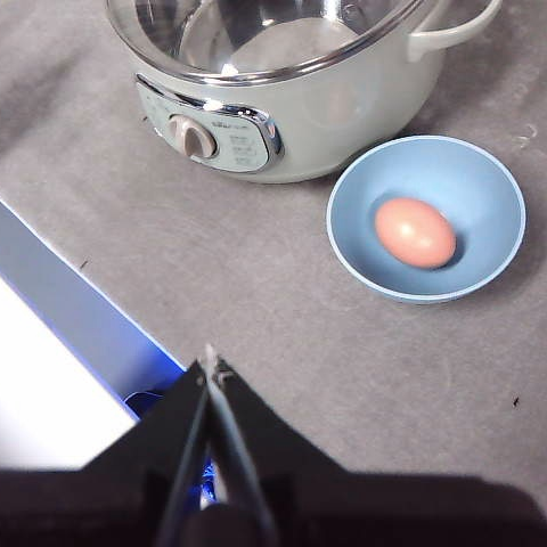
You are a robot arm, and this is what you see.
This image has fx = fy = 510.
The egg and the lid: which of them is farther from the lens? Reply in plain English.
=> It would be the lid.
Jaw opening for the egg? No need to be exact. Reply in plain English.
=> Maybe 41 millimeters.
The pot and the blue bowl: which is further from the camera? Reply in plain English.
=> The blue bowl, I'd say.
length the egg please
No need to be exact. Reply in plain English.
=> Roughly 58 millimeters.
